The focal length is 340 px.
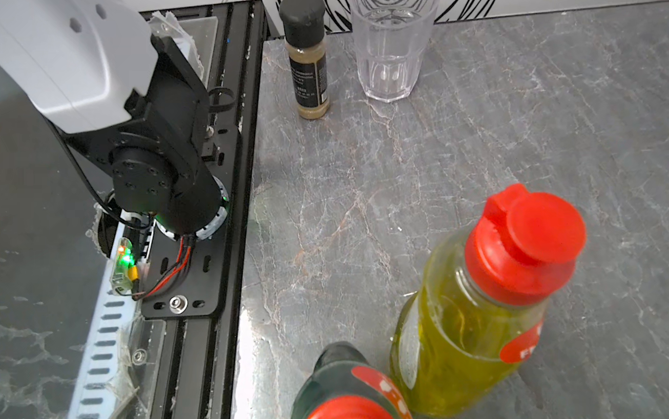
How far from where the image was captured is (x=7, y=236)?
0.35 m

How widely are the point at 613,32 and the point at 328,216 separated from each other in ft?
1.32

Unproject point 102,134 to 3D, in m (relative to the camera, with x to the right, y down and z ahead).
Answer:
(-0.142, -0.042, 0.216)

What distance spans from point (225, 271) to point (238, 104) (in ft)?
0.65

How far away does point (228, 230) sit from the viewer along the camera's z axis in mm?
328

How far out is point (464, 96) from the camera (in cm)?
39.8

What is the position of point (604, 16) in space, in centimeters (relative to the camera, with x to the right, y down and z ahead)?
(32.8, -21.6, 44.1)

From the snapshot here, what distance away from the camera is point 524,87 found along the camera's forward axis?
396 millimetres

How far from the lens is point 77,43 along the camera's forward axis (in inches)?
7.11

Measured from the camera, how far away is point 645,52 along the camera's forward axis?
407mm

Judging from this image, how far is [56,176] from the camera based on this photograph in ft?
1.26

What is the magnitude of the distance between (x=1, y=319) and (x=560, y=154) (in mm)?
553

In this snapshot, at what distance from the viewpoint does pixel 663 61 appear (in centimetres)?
39.8

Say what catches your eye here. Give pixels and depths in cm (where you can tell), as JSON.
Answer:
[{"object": "yellow bottle", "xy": [465, 334], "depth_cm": 12.3}, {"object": "dark-capped jar", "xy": [309, 57], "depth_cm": 33.9}, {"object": "clear glass", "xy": [391, 35]}]

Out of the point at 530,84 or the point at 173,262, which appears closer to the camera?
the point at 173,262

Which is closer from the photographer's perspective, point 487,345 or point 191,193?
point 487,345

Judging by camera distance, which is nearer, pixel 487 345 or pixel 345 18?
pixel 487 345

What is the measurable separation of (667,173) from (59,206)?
1.991 ft
